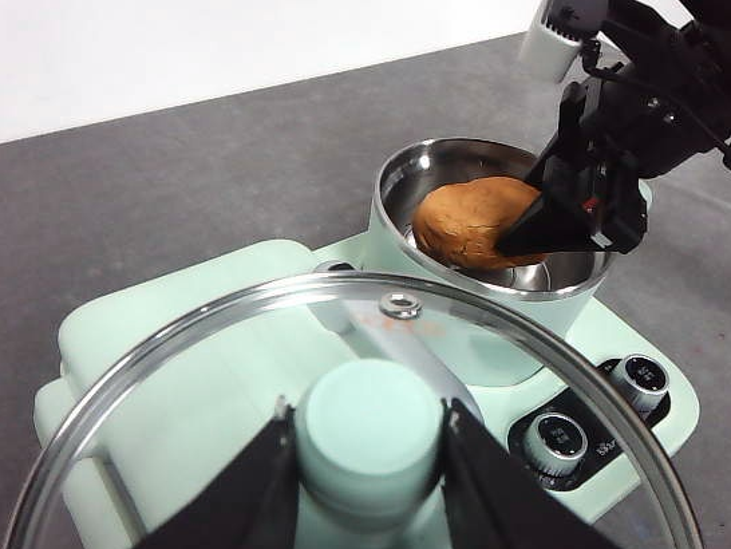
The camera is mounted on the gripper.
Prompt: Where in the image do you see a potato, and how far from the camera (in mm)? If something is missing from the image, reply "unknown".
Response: <474, 218>, 384 millimetres

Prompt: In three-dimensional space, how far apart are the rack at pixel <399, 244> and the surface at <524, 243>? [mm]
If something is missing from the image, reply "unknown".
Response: unknown

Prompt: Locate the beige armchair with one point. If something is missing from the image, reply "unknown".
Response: unknown

